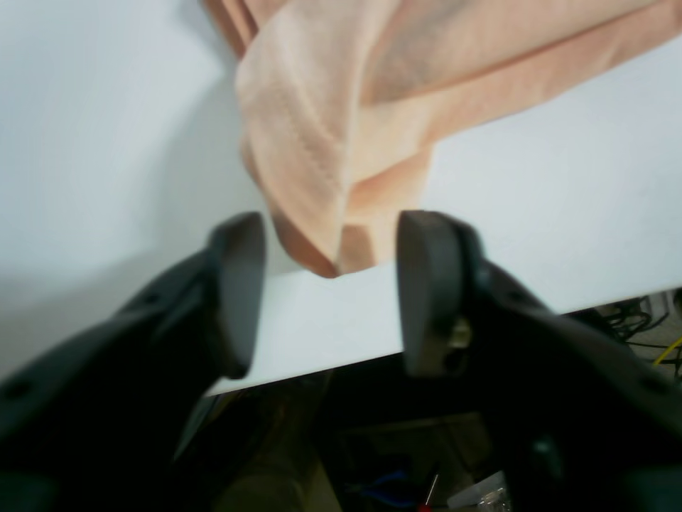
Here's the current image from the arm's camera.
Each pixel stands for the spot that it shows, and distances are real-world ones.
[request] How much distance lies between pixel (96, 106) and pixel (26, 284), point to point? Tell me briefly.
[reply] Approximately 121 millimeters.
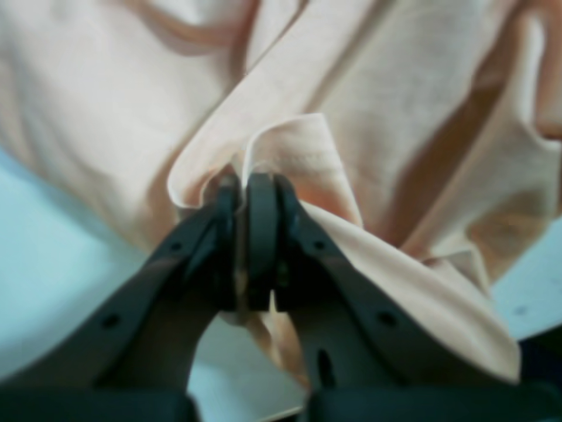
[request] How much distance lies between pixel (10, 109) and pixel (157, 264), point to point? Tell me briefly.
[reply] Approximately 159 millimeters.
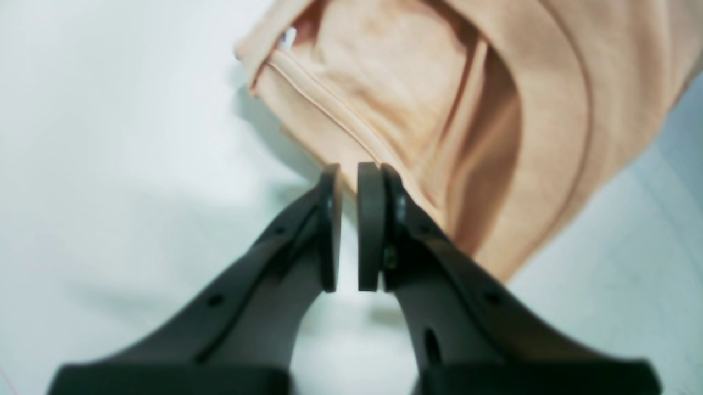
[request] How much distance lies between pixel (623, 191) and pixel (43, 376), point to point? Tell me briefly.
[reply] Approximately 458 millimeters.
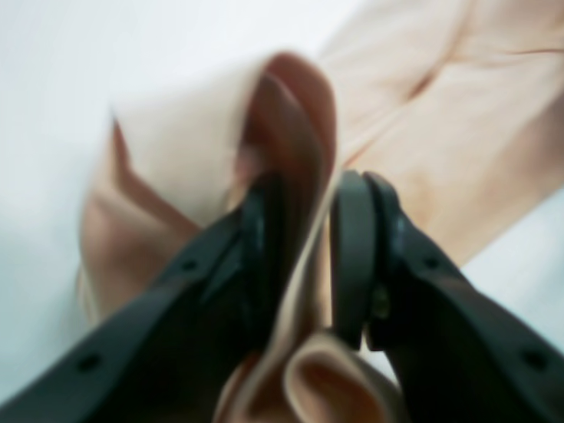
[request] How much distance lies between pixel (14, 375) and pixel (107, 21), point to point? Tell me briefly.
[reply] Approximately 206 millimeters.
